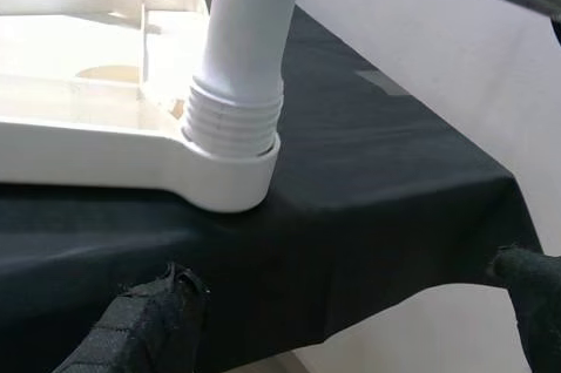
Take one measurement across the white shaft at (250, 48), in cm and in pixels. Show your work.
True size ~ 3.7 cm
Edge pixels: (207, 41), (282, 53)
Size in the image = sqrt((282 - 207)**2 + (53 - 41)**2) = 76 px
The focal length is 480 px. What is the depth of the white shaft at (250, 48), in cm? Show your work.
Distance from the camera = focal length * true size / size in the image = 480 * 3.7 / 76 = 23.4 cm
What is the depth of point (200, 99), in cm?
23.9
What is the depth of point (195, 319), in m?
0.095
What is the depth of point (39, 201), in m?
0.245
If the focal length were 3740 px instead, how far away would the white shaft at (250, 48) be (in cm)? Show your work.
Distance from the camera = focal length * true size / size in the image = 3740 * 3.7 / 76 = 182.1 cm
